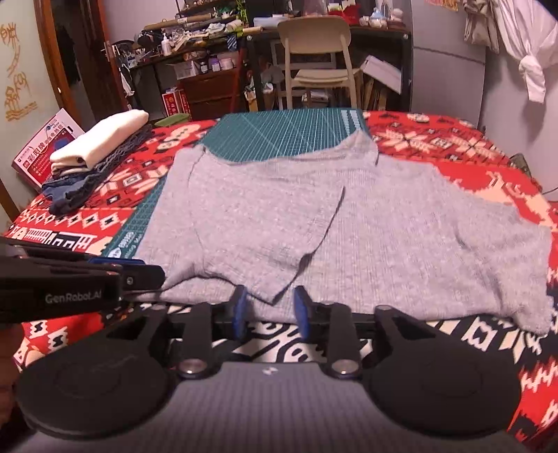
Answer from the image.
The z-distance from the camera to the spot at pixel (249, 310) is 0.17m.
The real-world distance between the cream chair at (317, 59) and the red cloth at (453, 146) is approximately 1.62m.
The camera is separated from the red cloth at (453, 146) by 0.32m.
Relative to the camera, the cream chair at (317, 59) sits at a depth of 1.54m.
The spot at pixel (341, 349) lies at roughly 0.06m from the camera.
The range from the camera to the spot at pixel (453, 122) is 0.40m.
The camera is separated from the spot at pixel (427, 154) by 0.31m.
The Euclidean distance from the spot at pixel (384, 57) to the spot at pixel (341, 349) measures 1.74m.
